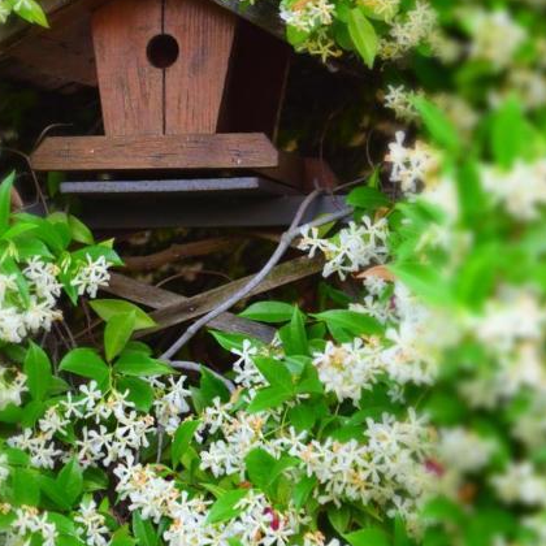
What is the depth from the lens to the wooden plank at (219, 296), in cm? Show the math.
Opposite edges: (145, 329), (322, 263)
Actual span across the view ≈ 33.7 cm
Apparent span = √((322 − 145)² + (329 − 263)²) = 189 px
Focal length ≈ 1360 px
Depth = focal length × actual span ÷ apparent span = 1360 × 33.7 ÷ 189 = 242.5 cm
